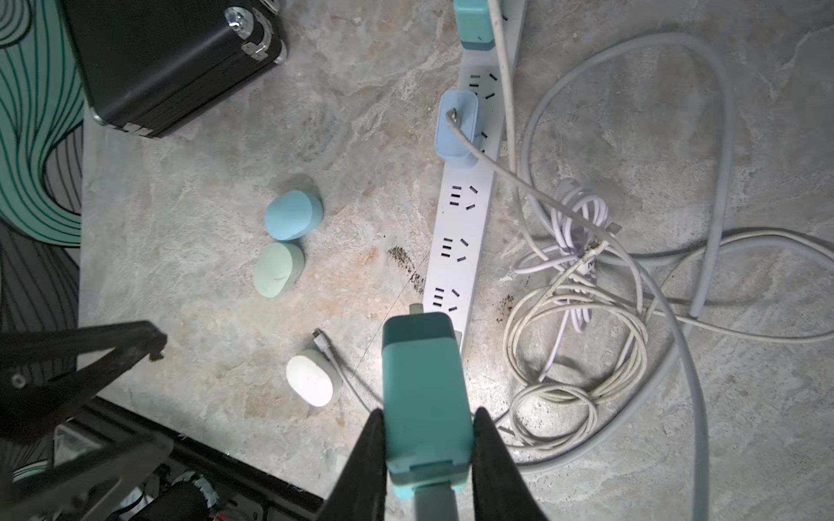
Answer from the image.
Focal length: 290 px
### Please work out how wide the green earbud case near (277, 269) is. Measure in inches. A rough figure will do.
2 inches

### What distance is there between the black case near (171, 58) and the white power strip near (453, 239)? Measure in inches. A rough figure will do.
12 inches

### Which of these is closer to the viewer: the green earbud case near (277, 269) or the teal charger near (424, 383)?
the teal charger

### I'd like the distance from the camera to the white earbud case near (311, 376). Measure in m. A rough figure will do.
0.30 metres

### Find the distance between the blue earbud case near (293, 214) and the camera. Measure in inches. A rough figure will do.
12 inches

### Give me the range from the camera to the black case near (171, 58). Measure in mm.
276 millimetres

